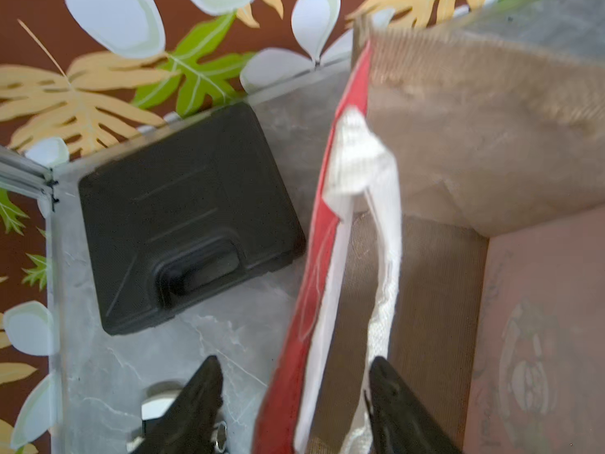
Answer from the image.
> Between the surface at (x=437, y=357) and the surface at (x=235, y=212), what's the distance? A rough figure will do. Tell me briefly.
About 26 cm, straight-line.
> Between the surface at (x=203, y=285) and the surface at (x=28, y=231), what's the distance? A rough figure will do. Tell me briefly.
About 34 cm, straight-line.
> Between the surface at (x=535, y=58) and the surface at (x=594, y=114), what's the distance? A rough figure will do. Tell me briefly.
About 4 cm, straight-line.
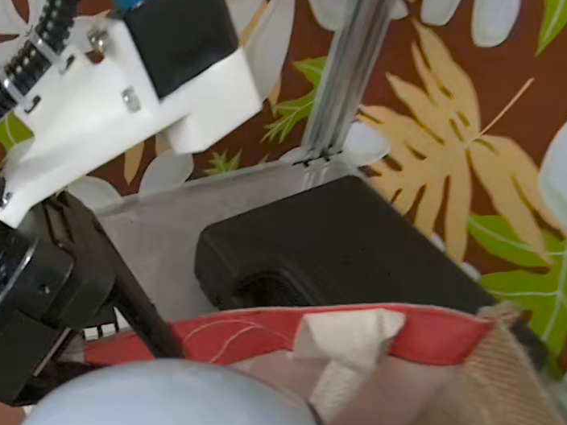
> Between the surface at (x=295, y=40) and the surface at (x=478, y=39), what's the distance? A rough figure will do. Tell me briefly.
About 18 cm, straight-line.
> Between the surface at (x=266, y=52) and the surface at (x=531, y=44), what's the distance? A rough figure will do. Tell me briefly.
About 24 cm, straight-line.
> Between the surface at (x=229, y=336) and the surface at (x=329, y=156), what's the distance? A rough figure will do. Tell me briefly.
About 57 cm, straight-line.
